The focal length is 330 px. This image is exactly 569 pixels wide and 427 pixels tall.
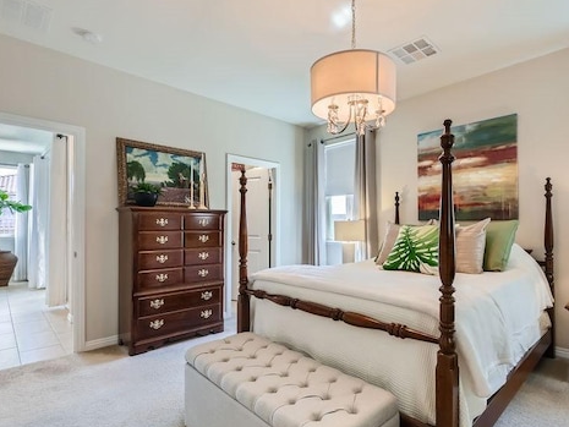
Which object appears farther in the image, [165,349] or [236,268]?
[236,268]

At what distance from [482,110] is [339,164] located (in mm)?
2070

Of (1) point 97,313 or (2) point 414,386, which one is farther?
(1) point 97,313

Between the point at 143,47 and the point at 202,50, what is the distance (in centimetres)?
51

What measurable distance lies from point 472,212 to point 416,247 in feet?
3.54

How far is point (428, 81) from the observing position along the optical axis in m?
3.59

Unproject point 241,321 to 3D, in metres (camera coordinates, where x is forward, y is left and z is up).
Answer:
(2.63, 0.32, -0.85)

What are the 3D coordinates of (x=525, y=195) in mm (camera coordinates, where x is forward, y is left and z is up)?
(3009, -2385, 182)

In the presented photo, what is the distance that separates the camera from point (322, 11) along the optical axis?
258 cm

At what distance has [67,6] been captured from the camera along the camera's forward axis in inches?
109

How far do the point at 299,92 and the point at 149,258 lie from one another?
2545 mm

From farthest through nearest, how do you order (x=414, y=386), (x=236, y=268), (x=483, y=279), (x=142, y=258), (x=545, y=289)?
(x=236, y=268)
(x=142, y=258)
(x=545, y=289)
(x=483, y=279)
(x=414, y=386)

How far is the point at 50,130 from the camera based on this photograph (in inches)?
136

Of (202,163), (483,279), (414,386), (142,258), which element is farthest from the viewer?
(202,163)

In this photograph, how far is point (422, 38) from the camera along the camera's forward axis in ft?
9.29

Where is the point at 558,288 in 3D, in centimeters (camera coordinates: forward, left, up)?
(275, -255, -69)

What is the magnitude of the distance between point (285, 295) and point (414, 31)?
7.86 feet

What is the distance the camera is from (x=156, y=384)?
8.79 ft

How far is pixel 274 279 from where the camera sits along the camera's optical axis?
243cm

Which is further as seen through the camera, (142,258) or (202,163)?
(202,163)

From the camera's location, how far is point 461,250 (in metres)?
2.54

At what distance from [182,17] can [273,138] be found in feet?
8.01

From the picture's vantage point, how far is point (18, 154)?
25.0 feet
